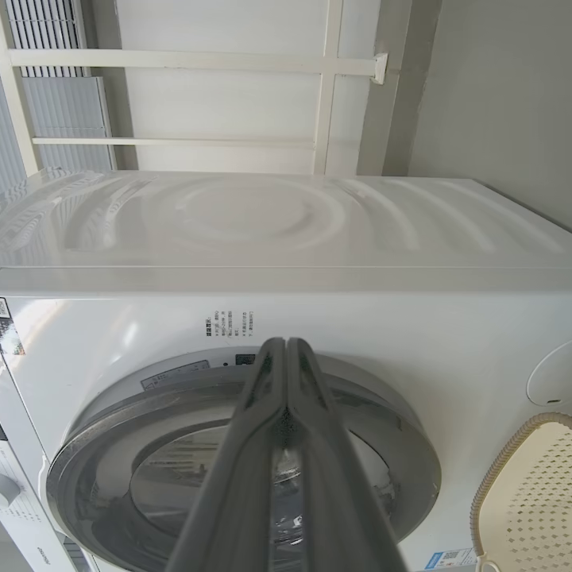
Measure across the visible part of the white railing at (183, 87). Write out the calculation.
Physical size ~ 77.5 cm
Edges: (3, 87), (334, 87)
Apparent size = 334 - 3 = 331 px
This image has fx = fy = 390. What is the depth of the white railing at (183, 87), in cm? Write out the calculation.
Depth = focal length * physical size / apparent size = 390 * 77.5 / 331 = 91.3 cm
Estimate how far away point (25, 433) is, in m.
0.411
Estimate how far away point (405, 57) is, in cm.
88.3
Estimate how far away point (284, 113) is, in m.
1.049
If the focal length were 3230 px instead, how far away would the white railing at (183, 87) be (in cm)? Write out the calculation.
Depth = focal length * physical size / apparent size = 3230 * 77.5 / 331 = 756.3 cm
